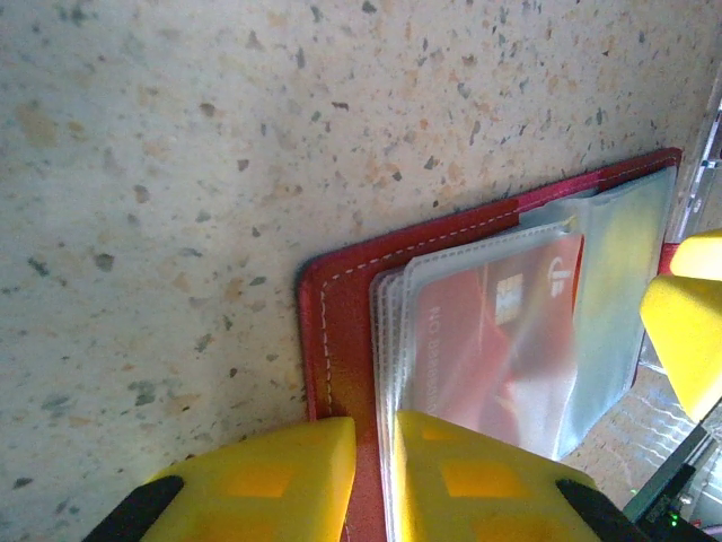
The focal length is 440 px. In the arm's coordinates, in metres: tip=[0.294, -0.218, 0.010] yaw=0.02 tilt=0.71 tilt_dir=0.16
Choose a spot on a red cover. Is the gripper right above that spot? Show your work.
Red cover: pixel (340, 340)
Spot straight below the gripper: (366, 431)
Error right in the picture ~ -0.006 m
Error up in the picture ~ 0.024 m
Picture right, in the arm's axes = (cos(yaw), sin(yaw)) = (cos(0.02), sin(0.02)) = (1.000, 0.020)
Picture up, in the arm's axes = (-sin(yaw), cos(yaw)) = (-0.020, 1.000)
Move = error right * picture right + error up * picture up = -0.006 * (1.000, 0.020) + 0.024 * (-0.020, 1.000) = (-0.006, 0.024) m
New position = tip + move = (0.294, -0.218) + (-0.006, 0.024) = (0.288, -0.194) m
Distance to move = sqrt((-0.006)**2 + 0.024**2) = 0.025 m
Lined up (within 0.02 m)? 0.025 >= 0.02, so no
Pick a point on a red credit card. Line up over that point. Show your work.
Red credit card: pixel (485, 340)
Spot straight below the gripper: (366, 431)
Error right in the picture ~ 0.029 m
Error up in the picture ~ 0.014 m
Picture right, in the arm's axes = (cos(yaw), sin(yaw)) = (cos(0.02), sin(0.02)) = (1.000, 0.020)
Picture up, in the arm's axes = (-sin(yaw), cos(yaw)) = (-0.020, 1.000)
Move = error right * picture right + error up * picture up = 0.029 * (1.000, 0.020) + 0.014 * (-0.020, 1.000) = (0.029, 0.015) m
New position = tip + move = (0.294, -0.218) + (0.029, 0.015) = (0.323, -0.203) m
Distance to move = sqrt(0.029**2 + 0.015**2) = 0.033 m
Lined up to begin with (within 0.02 m)? 0.033 >= 0.02, so no
